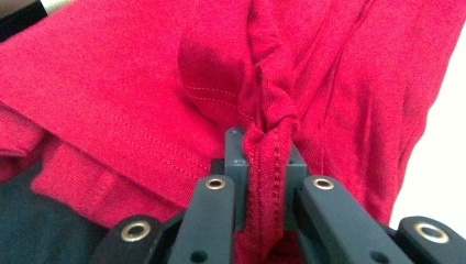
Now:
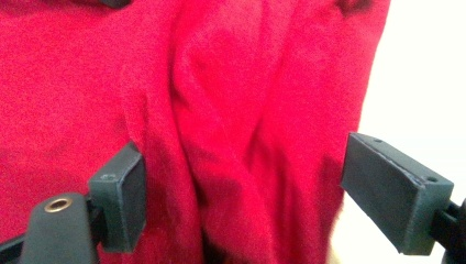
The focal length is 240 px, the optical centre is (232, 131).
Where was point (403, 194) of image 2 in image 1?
on the gripper
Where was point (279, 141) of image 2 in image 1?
[359, 93]
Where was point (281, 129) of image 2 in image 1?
[361, 83]
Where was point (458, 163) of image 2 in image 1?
out of view
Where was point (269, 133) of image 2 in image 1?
[349, 87]
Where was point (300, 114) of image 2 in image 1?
[380, 70]
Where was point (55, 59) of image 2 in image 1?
[162, 27]
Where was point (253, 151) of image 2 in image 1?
[332, 103]
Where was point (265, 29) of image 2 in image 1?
out of view
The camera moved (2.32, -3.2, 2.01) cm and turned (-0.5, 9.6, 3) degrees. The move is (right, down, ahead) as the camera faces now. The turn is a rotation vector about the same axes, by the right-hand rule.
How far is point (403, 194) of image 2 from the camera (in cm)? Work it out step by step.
Same point in image 1: it moves with the camera, so can't triangulate
Estimated depth ≈ 6.6 cm
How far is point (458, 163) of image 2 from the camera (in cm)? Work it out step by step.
Same point in image 1: out of view, so can't triangulate
Estimated depth ≈ 12.2 cm
